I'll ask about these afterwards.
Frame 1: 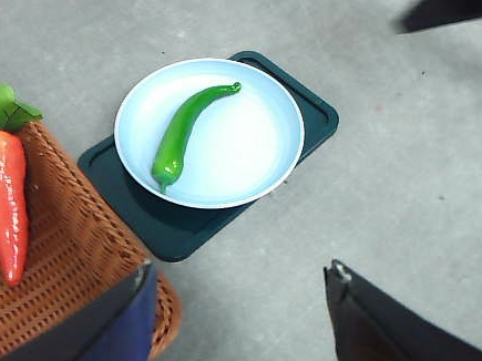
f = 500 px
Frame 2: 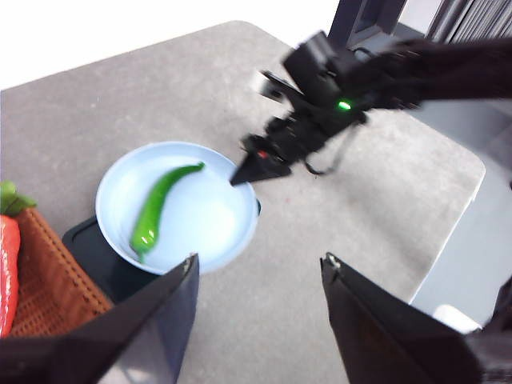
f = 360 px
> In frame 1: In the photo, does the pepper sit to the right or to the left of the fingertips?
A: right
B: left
B
